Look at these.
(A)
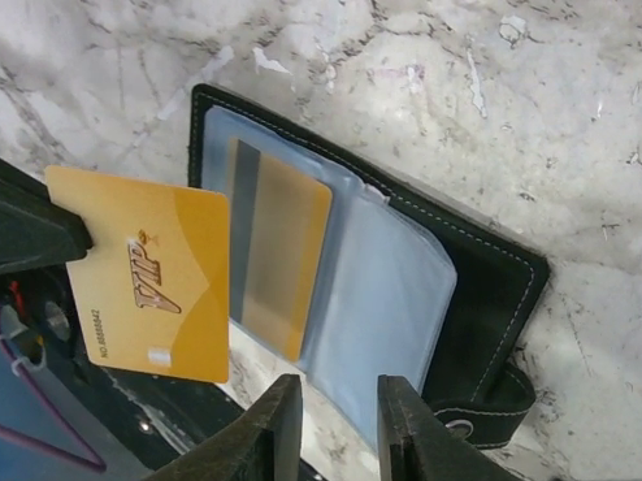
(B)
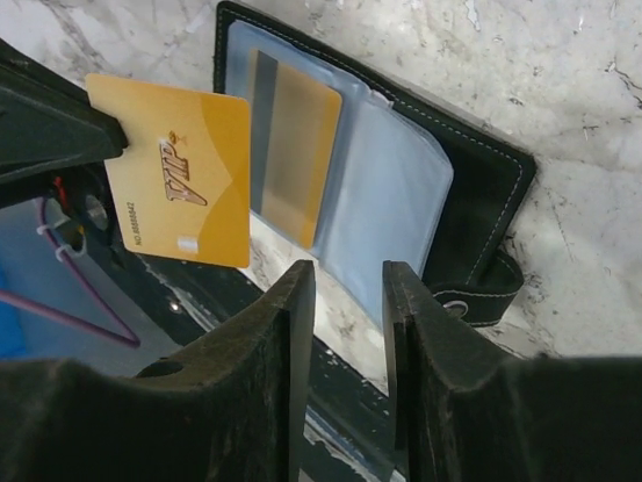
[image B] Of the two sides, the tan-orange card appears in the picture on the left.
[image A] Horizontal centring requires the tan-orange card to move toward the right.
